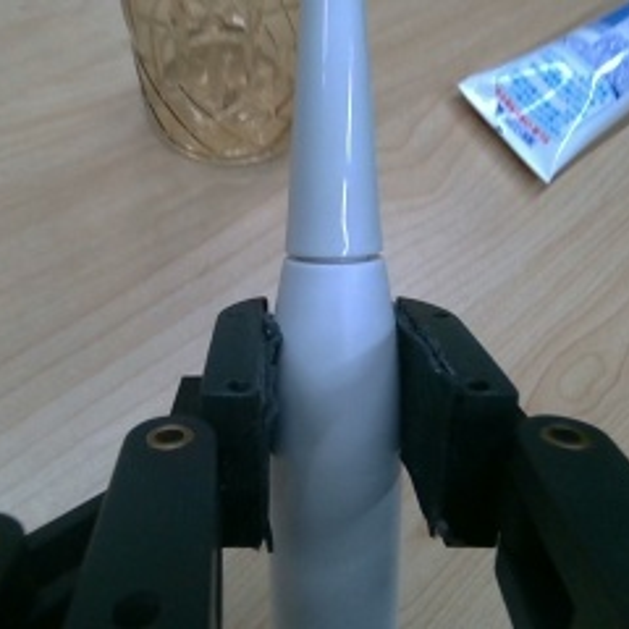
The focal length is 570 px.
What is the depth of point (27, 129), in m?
0.234
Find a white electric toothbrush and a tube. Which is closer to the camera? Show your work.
White electric toothbrush: at (336, 444), depth ≈ 9.2 cm
Tube: at (551, 98), depth ≈ 24.9 cm
Compare the depths: 9.2 < 24.9
Answer: white electric toothbrush
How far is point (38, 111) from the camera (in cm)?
23.8
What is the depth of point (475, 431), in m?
0.076
